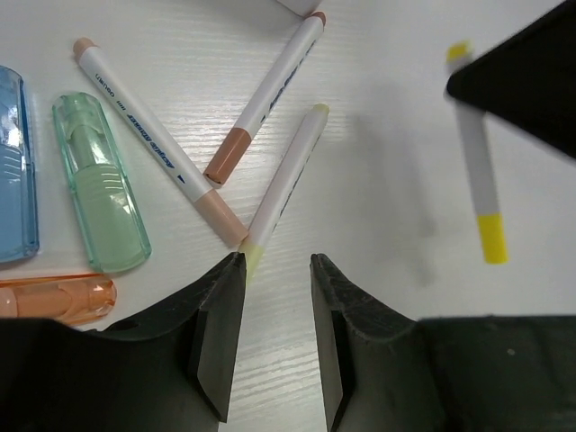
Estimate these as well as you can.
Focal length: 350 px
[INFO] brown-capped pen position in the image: (266, 95)
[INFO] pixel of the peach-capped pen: (154, 144)
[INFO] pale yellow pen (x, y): (283, 180)
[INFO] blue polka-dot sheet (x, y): blue polka-dot sheet not found
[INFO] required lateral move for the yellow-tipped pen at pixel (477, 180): right
